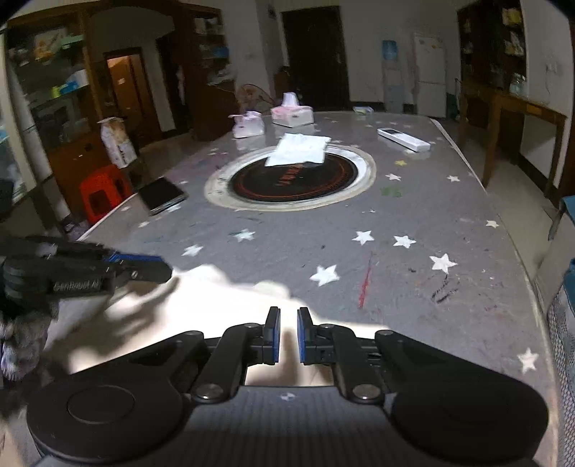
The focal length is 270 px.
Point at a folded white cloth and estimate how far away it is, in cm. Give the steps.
Pixel: (300, 148)
Edge pixels: (273, 150), (327, 147)
Span in pixels = √((327 - 273)² + (150 - 147)²) = 54 px
Physical span ≈ 11.8 cm
Distance from the camera = focal length · physical span / span in pixels = 270 · 11.8 / 54 = 59.0 cm
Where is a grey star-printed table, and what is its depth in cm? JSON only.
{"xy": [413, 200], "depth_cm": 34.2}
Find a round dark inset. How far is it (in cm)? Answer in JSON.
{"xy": [290, 179], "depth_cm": 45.1}
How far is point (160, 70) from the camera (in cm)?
357.0
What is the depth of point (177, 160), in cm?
301.7
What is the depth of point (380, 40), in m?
3.221
